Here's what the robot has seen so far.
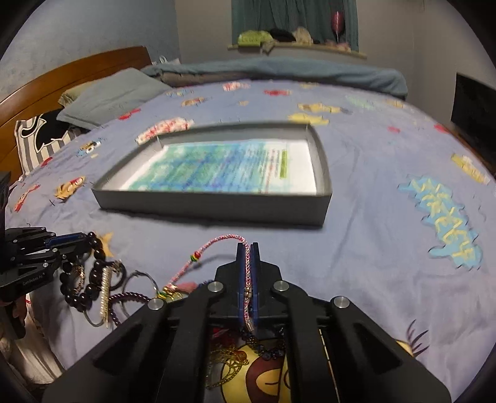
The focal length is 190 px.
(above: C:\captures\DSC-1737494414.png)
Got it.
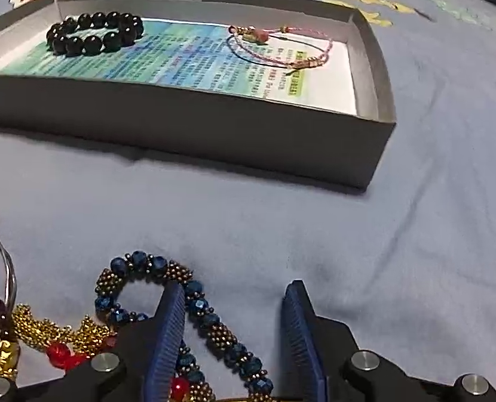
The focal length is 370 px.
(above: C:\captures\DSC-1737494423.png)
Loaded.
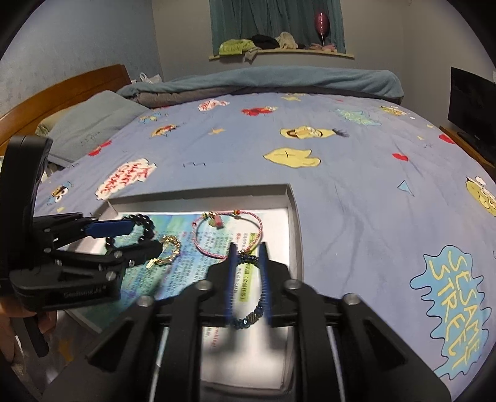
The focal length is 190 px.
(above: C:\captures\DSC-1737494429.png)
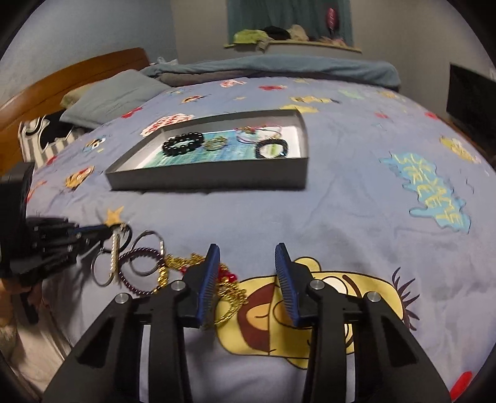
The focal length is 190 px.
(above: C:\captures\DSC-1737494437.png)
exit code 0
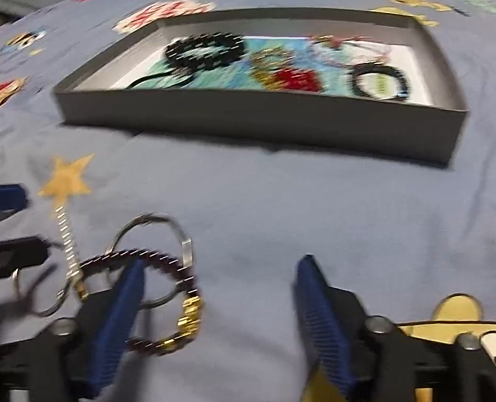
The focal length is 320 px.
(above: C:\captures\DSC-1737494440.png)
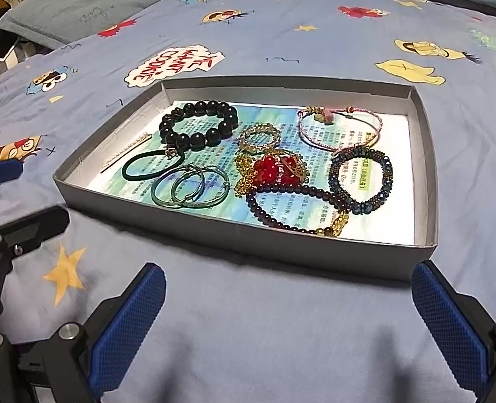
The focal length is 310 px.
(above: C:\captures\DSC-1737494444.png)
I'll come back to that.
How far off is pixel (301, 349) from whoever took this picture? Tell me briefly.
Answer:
14.3 cm.
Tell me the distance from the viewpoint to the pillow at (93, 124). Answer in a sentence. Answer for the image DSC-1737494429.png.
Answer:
It's about 68.7 cm away.
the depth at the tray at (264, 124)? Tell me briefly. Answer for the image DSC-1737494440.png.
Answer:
Depth: 18.2 cm.
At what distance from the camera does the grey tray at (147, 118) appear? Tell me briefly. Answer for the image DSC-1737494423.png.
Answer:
Looks like 15.3 cm.
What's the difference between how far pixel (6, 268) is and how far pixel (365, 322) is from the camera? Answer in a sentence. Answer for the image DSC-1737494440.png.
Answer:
The gap is 3.8 cm.
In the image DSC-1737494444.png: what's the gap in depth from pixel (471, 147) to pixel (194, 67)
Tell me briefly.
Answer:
Roughly 20.7 cm.
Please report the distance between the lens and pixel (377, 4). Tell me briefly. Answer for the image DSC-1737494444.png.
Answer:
Around 66.5 cm.
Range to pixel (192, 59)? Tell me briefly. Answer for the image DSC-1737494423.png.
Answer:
About 24.2 cm.
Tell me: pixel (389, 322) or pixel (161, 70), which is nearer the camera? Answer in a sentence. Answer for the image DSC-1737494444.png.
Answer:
The closer one is pixel (389, 322).
